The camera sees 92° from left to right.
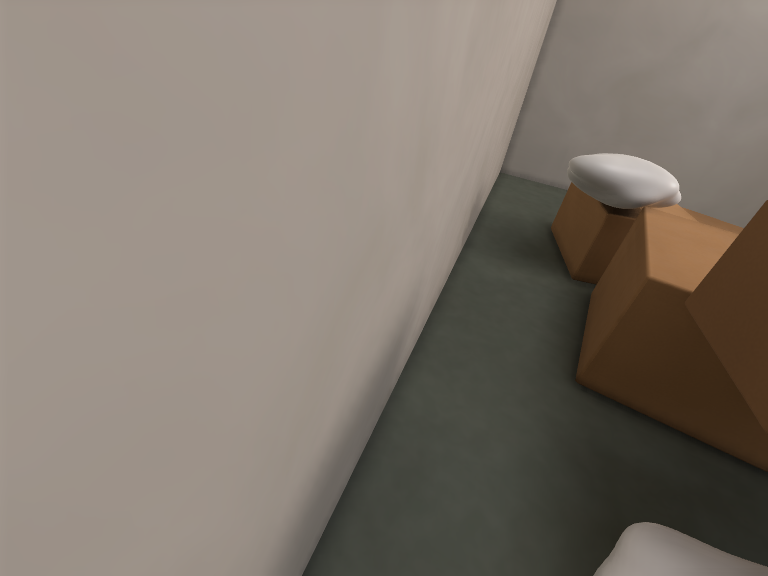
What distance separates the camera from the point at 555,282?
1.387 m

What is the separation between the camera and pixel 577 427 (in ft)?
2.875

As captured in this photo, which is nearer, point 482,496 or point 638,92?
point 482,496

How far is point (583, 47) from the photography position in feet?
6.254

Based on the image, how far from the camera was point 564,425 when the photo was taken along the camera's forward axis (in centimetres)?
87.6

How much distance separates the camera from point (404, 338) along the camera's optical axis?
0.769 metres

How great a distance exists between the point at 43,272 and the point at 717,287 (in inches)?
33.23

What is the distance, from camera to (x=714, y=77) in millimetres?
1783

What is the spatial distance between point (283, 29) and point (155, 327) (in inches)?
4.74

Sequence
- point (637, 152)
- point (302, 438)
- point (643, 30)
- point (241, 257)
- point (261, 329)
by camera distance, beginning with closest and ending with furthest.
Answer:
1. point (241, 257)
2. point (261, 329)
3. point (302, 438)
4. point (643, 30)
5. point (637, 152)

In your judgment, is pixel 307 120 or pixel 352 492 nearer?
pixel 307 120

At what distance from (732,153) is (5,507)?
8.882ft

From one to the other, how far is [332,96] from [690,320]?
2.978ft

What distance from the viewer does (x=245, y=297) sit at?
7.01 inches

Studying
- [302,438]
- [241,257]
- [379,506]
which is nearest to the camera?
[241,257]

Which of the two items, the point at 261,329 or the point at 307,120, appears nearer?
the point at 307,120

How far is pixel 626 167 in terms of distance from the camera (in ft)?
3.678

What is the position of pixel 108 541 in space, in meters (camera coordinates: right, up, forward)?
(-0.108, -0.099, 0.146)

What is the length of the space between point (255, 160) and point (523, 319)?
1150mm

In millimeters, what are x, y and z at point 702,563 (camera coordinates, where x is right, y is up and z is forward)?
(447, -386, 523)

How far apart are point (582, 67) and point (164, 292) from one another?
2.425 m

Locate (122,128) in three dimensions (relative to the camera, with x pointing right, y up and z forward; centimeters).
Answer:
(-6.9, 4.2, 9.8)

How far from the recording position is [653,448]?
2.820 feet
